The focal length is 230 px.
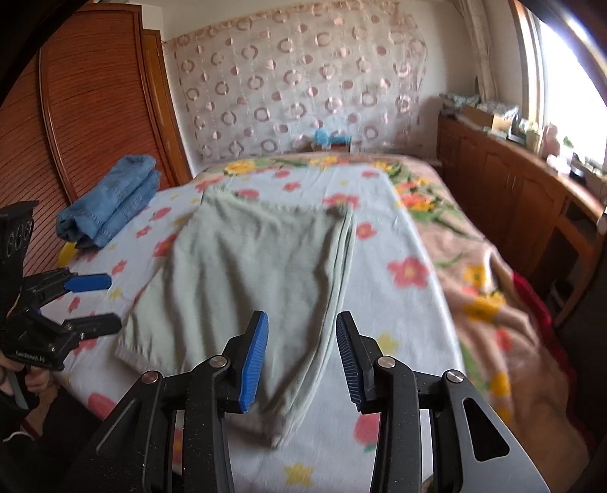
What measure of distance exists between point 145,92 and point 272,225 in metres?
1.356

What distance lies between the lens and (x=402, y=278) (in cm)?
21.2

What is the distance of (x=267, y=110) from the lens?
1702 mm

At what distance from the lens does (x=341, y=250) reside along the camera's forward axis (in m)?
0.238

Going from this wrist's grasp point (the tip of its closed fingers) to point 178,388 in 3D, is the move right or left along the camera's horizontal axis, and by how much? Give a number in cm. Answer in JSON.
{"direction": "left", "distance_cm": 4.3}

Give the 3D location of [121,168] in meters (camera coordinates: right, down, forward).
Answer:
(-0.445, -0.235, 0.433)

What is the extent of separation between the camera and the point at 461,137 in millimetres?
1218

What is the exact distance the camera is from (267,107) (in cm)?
168.4

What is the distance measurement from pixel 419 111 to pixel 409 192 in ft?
4.127

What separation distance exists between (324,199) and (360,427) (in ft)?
0.990

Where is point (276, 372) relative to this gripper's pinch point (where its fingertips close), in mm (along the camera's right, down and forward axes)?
(-18, 40, 23)

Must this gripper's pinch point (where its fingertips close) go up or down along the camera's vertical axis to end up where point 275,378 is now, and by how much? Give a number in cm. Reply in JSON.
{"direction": "down", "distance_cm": 4.3}

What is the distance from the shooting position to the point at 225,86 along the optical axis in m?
1.560

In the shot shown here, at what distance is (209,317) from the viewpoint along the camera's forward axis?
19.5 cm

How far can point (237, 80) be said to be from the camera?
1523 mm

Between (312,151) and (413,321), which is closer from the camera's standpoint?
(413,321)

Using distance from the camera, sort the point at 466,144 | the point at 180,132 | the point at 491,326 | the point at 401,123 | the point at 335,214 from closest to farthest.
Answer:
the point at 335,214 → the point at 491,326 → the point at 466,144 → the point at 401,123 → the point at 180,132

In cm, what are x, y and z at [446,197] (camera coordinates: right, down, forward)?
(59.9, -27.0, 82.2)

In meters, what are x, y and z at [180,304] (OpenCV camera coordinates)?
(-0.116, 0.040, 0.206)

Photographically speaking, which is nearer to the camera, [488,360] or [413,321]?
[413,321]

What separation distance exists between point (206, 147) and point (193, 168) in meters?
0.295

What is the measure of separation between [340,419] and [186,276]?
0.653ft

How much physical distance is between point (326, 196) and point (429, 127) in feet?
6.195

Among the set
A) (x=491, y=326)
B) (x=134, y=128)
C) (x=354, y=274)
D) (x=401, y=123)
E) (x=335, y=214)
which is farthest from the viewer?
(x=401, y=123)

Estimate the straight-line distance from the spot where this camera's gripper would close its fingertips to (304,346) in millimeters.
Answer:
41

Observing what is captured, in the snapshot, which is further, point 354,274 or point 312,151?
point 312,151

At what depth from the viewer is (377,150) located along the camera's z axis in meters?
1.779
